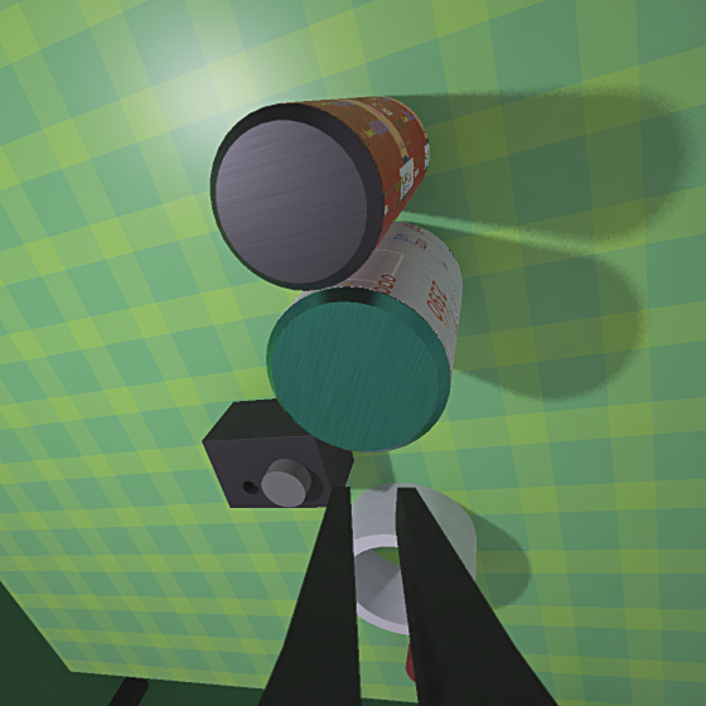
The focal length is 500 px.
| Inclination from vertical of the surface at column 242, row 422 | 0 degrees |
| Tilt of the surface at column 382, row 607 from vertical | 0 degrees |
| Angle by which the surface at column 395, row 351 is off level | 0 degrees |
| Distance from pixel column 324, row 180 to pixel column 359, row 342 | 7 cm |
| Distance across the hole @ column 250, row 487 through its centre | 1 cm |
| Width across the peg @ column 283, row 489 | 3 cm |
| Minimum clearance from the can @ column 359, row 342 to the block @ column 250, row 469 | 5 cm |
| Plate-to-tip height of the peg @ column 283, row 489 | 1 cm |
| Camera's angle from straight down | 31 degrees |
